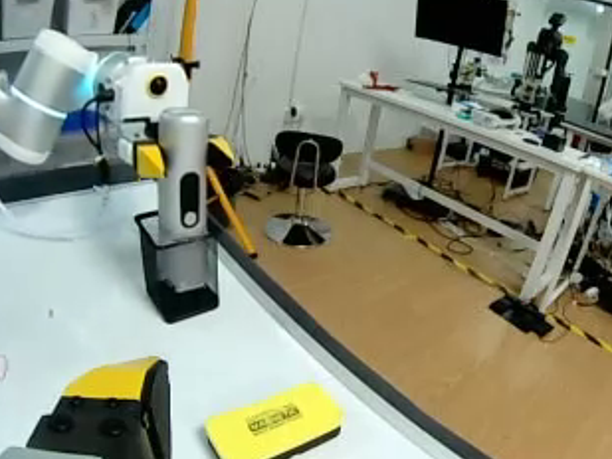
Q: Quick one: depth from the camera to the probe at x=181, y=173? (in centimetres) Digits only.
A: 38.2
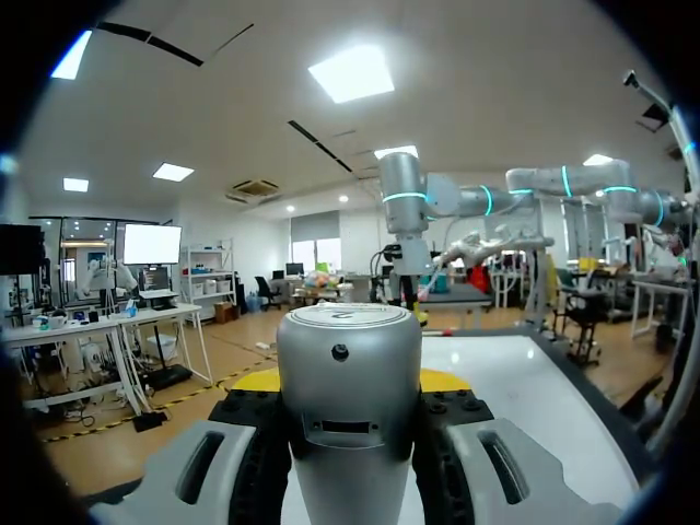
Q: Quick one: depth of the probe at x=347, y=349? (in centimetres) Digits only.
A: 6.6
